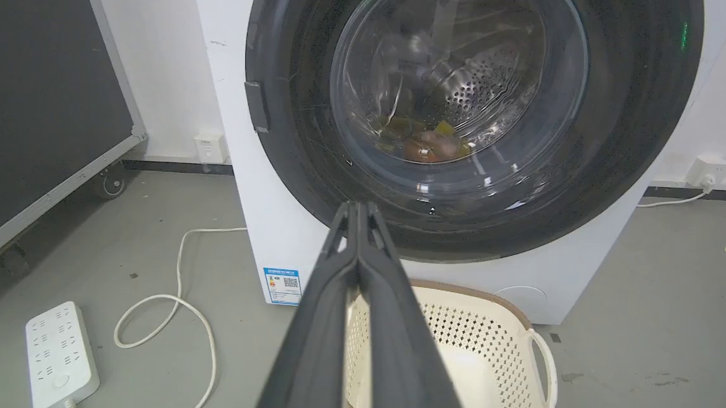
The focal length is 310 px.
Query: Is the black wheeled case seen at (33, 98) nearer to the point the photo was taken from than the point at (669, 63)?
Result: No.
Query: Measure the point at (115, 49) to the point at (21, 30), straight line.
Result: Approx. 280 mm.
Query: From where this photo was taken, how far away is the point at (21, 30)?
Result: Approx. 644 mm.
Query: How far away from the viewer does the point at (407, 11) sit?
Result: Approx. 348 mm.
